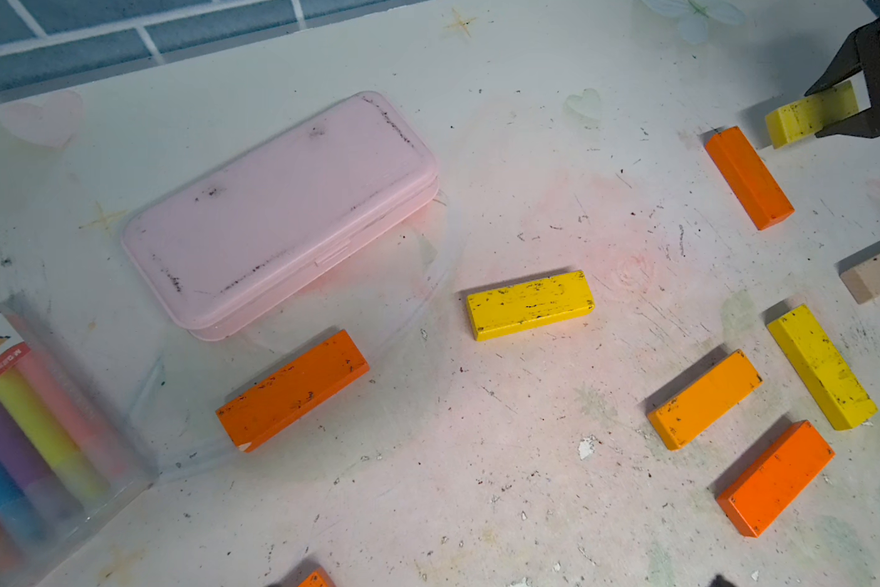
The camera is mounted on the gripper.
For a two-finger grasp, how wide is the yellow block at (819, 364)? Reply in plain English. From the image, the width of the yellow block at (819, 364) is estimated at 3.4 cm.
